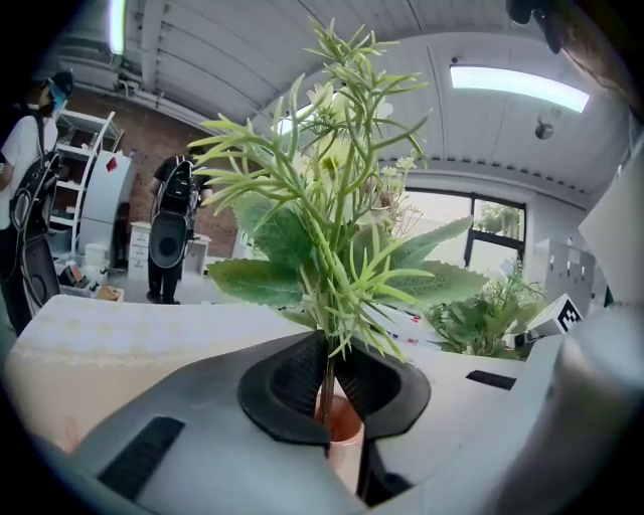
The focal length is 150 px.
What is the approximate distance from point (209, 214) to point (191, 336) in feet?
10.051

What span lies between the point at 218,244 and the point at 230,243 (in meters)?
0.254

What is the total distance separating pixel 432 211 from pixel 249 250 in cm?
327.4

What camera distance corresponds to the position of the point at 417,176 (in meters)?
2.150

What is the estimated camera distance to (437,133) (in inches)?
54.27

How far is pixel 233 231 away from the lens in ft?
9.417

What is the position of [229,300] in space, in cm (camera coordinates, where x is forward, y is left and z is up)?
(202.5, 142.2, -64.5)

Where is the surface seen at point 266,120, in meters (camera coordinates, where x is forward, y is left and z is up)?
(1.921, 0.972, 2.284)

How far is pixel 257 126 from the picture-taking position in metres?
2.086

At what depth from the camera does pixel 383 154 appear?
223.7 cm

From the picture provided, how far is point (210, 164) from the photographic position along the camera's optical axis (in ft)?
7.017

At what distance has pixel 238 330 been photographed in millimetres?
314

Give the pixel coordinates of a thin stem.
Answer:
[329,374]

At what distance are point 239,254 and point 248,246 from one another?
13.10 inches

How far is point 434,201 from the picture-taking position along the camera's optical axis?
2272mm
